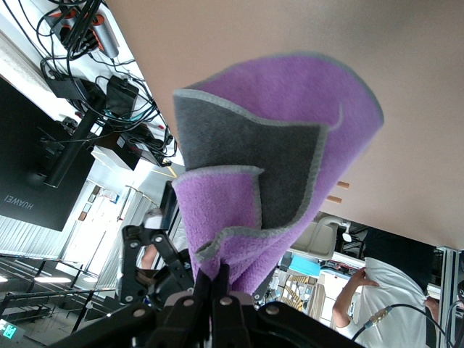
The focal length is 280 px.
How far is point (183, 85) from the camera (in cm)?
66.3
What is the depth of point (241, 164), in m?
0.173
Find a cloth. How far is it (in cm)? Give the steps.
Location: (293, 116)
Opposite edges: (186, 233), (318, 54)
Span in the image = sqrt((318 - 186)^2 + (233 - 54)^2) = 222 px
Actual span ≈ 13.9 cm
Distance from the camera = focal length * actual span / span in the image = 280 * 13.9 / 222 = 17.5 cm
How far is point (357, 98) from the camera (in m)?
0.176
